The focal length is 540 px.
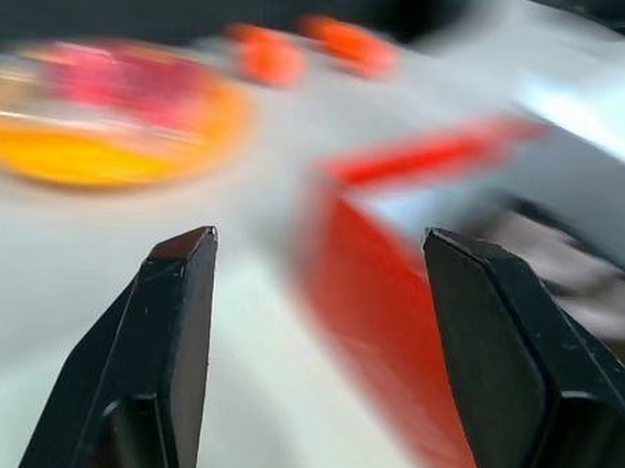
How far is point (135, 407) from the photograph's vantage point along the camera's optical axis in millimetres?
60

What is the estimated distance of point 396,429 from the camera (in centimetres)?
22.3

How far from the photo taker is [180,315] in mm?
69

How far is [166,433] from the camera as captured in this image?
62mm

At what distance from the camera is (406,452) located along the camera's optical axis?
0.710 feet

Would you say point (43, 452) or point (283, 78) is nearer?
point (43, 452)

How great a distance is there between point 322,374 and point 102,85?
0.764ft

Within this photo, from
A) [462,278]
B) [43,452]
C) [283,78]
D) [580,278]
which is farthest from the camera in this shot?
[283,78]

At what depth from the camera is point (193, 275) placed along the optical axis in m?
0.079

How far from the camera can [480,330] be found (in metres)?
0.080

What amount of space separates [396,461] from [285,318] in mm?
79

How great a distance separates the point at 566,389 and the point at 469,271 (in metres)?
0.025

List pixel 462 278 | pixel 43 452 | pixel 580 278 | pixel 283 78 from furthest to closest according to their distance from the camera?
pixel 283 78, pixel 580 278, pixel 462 278, pixel 43 452

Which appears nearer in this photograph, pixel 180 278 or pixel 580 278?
pixel 180 278

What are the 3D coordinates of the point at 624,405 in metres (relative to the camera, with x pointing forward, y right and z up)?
(0.063, 0.035, -0.019)

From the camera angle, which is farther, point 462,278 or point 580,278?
point 580,278

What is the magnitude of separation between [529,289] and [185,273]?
0.048m

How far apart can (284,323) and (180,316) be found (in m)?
0.187

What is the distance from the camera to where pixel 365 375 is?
0.780ft

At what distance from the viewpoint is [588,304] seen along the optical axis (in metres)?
0.215

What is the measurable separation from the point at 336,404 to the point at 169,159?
0.178m

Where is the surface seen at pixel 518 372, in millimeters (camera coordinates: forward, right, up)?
(69, 26, -17)

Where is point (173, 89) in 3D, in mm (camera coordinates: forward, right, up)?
(356, -94, 98)
